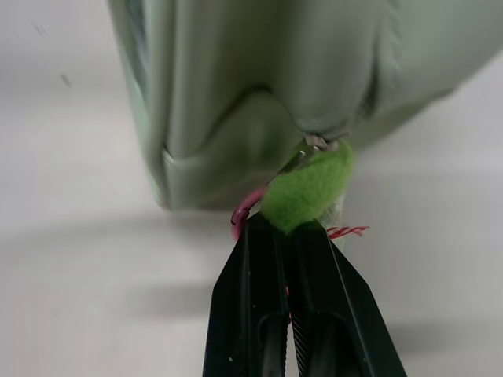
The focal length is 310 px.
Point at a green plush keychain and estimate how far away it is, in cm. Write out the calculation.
Location: (307, 188)
Edge pixels: (264, 217), (352, 162)
Size in pixels = sqrt((352 - 264)^2 + (217 - 162)^2) = 104 px
Actual size: about 2.5 cm
Depth = focal length * actual size / size in pixels = 310 * 2.5 / 104 = 7.5 cm
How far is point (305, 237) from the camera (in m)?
0.07
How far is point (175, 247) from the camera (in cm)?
13.7
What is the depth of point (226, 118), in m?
0.08
